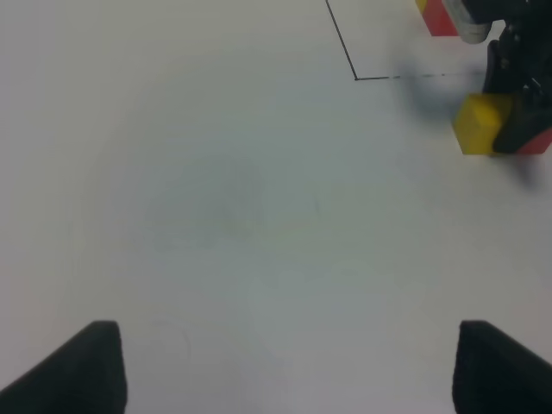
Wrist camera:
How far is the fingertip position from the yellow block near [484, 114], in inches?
Approximately 15.6 in.

